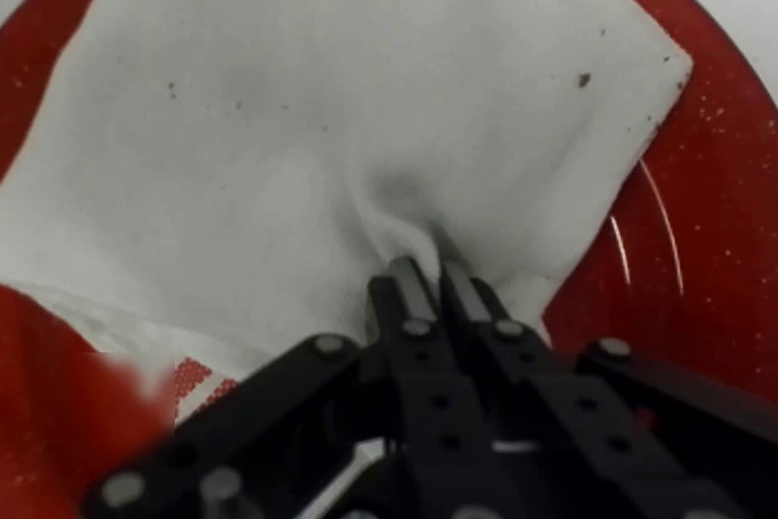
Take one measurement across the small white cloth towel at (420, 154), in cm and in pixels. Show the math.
Real span ≈ 17.4 cm
Edge pixels: (19, 154), (640, 154)
Span in the image = 640 − 19 = 621 px
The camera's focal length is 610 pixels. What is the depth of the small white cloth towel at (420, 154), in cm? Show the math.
Distance from the camera = focal length × real span ÷ span in the image = 610 × 17.4 ÷ 621 = 17.1 cm
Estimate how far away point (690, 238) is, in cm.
17.5
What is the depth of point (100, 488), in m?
0.084
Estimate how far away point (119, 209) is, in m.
0.175
